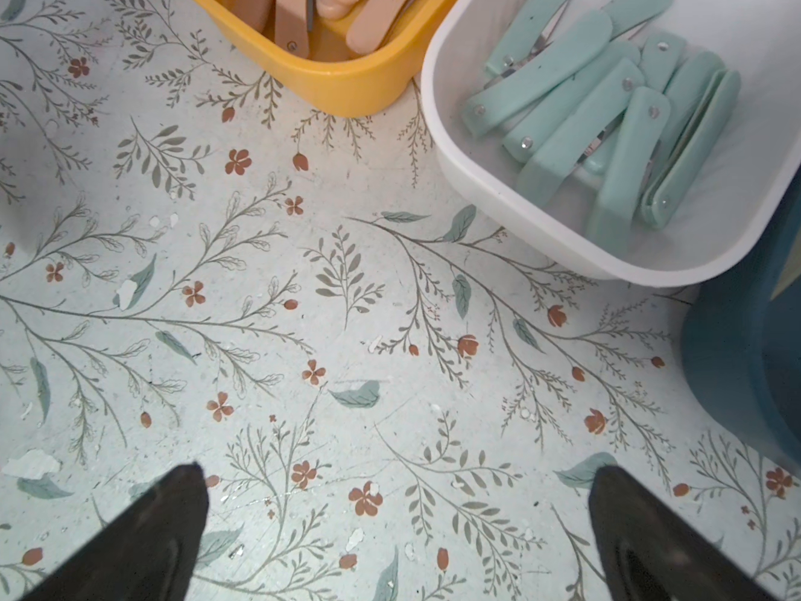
Ignoring sideways offset, the floral table cover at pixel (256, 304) is ahead of the fingertips along the approach axis by 142 mm.
With respect to the fingers, the floral table cover is located on the left.
